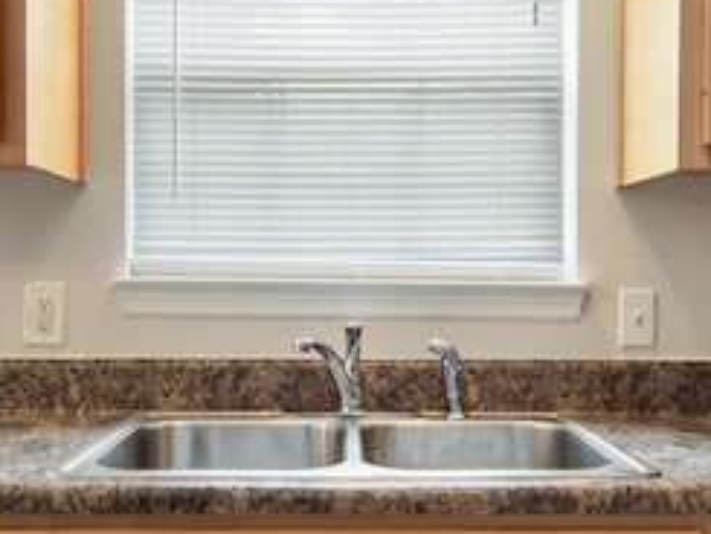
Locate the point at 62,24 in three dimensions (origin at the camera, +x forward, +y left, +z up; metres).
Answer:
(1.67, 0.56, 0.46)

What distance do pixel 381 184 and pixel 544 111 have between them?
37 centimetres

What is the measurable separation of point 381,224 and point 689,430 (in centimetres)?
71

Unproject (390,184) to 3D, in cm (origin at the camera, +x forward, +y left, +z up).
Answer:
(185, -7, 17)

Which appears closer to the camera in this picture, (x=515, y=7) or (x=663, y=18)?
(x=663, y=18)

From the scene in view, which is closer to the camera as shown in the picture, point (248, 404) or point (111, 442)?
point (111, 442)

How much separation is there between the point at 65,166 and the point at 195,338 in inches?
16.7

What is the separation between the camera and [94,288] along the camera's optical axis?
1795mm

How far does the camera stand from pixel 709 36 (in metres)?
1.44

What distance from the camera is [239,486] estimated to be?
1.18 m

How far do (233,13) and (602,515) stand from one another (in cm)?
123

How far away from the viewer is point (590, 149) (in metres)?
1.80

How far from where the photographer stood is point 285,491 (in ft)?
3.83

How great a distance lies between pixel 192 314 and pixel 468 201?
0.62 metres

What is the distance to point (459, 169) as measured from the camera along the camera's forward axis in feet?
6.07

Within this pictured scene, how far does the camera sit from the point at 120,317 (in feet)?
5.88

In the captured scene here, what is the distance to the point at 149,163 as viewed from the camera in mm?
1843

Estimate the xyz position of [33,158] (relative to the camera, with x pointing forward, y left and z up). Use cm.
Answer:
(151, 56, 19)

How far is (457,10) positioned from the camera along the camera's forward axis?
72.3 inches

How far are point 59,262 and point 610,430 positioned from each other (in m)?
1.12
